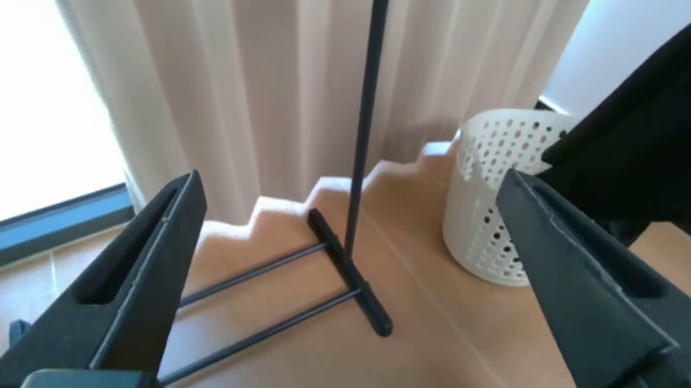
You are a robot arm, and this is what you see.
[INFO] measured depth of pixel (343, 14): 0.895 m
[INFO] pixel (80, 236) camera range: 1.073 m
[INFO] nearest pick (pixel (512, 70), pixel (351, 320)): pixel (351, 320)
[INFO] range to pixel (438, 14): 0.975 m
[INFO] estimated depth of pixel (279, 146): 1.034 m
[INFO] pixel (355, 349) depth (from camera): 0.940 m
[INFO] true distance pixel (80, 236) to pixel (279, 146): 0.623 m
